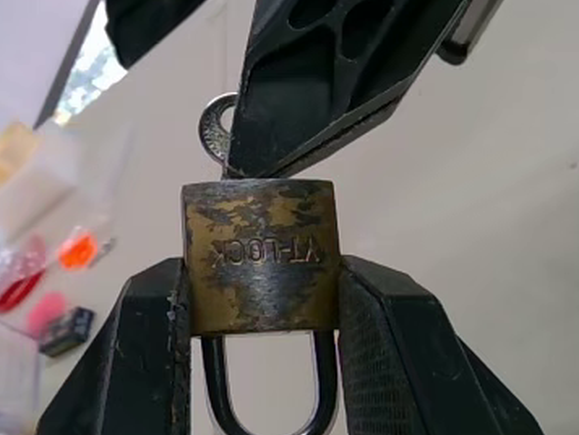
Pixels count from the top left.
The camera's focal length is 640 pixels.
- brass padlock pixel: (261, 254)
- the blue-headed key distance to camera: can't see any blue-headed key
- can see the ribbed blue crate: false
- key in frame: true
